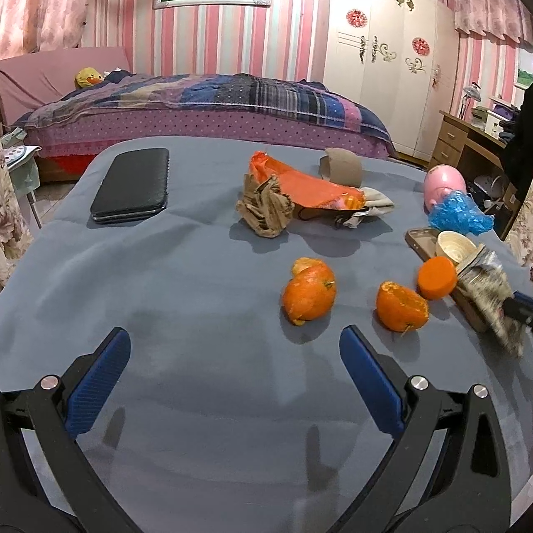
Q1. Would someone who claims the black phone case at pixel (132, 185) lies left of the image centre be mistaken?
A1. no

Q2. To get the orange lid out of the picture by the longest sideways route, do I slide it left or right?
A2. left

Q3. If the orange lid were knocked straight sideways toward the farther of the photo's left and right edges, which edge would it head for, right or left?
A3. left

Q4. When painting this scene from back to front, would the orange lid be painted before the cardboard tube?
A4. no

Q5. If both were identical tools, which would look smaller to this wrist camera, the cardboard tube or the orange lid?
A5. the cardboard tube

